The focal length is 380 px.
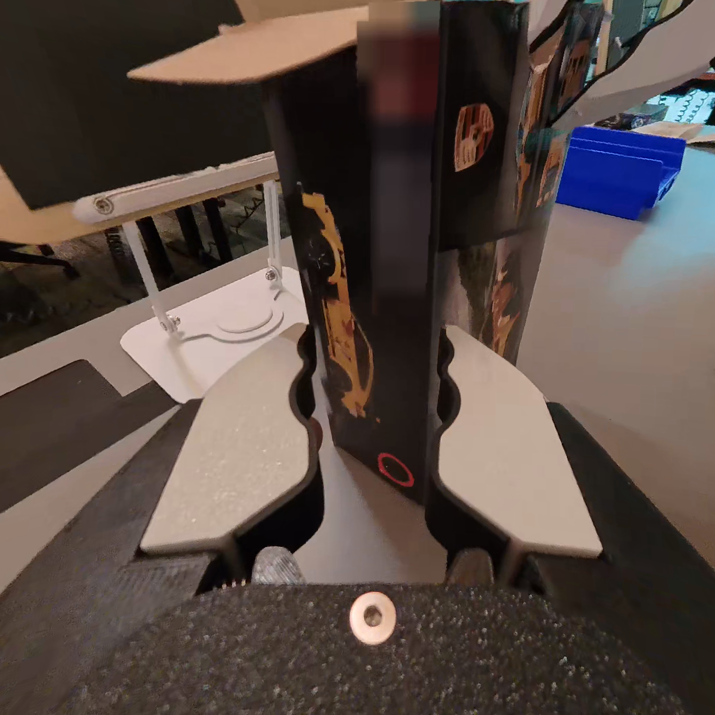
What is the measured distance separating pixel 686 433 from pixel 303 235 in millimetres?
349

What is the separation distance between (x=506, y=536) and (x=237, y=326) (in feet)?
1.311

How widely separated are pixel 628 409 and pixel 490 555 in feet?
1.127

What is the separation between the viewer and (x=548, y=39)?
0.490 feet

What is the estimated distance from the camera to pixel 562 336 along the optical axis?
1.336 feet

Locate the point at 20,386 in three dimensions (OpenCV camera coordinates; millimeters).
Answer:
(-319, 28, 383)

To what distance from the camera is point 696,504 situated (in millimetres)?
258

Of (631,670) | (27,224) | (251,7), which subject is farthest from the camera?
(27,224)

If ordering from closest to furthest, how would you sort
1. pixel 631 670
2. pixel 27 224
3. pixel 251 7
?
pixel 631 670, pixel 251 7, pixel 27 224

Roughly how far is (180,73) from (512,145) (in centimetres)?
12.7

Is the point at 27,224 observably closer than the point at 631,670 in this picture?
No

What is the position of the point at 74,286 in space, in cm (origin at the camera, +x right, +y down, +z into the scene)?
(-135.2, -34.6, 191.5)

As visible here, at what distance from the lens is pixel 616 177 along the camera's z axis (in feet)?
2.093

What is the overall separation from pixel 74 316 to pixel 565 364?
6.464ft

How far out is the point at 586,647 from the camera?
4.5 cm

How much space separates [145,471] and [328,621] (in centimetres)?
4.7

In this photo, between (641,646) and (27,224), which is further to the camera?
(27,224)

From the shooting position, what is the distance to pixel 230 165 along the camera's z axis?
0.328m

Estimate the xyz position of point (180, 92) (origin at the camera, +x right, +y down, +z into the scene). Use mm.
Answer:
(-134, -203, 299)

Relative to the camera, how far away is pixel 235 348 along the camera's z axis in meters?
0.408

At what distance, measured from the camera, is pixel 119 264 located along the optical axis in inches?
80.68

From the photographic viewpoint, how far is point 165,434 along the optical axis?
84 millimetres
